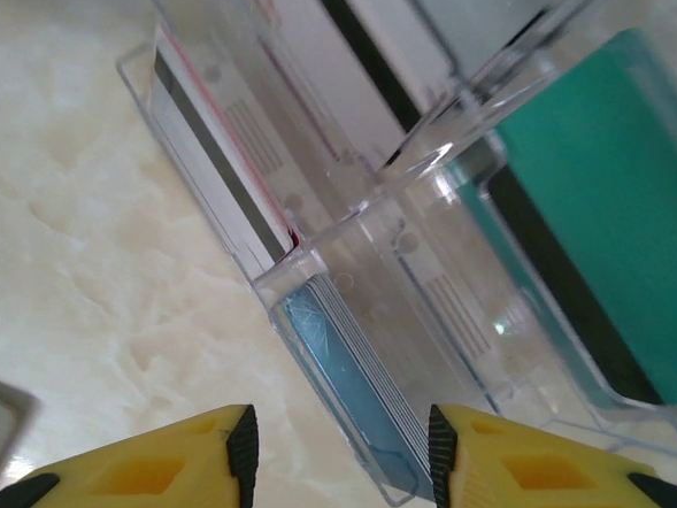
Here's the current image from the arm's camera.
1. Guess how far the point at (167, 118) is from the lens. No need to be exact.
Around 7 in
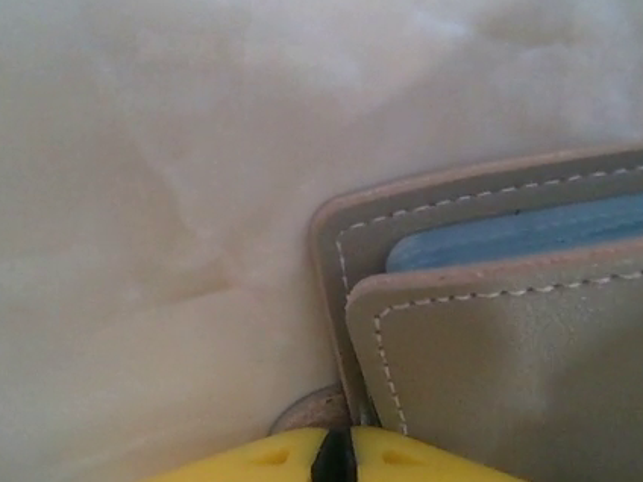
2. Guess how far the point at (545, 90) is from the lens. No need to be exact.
Around 3 in
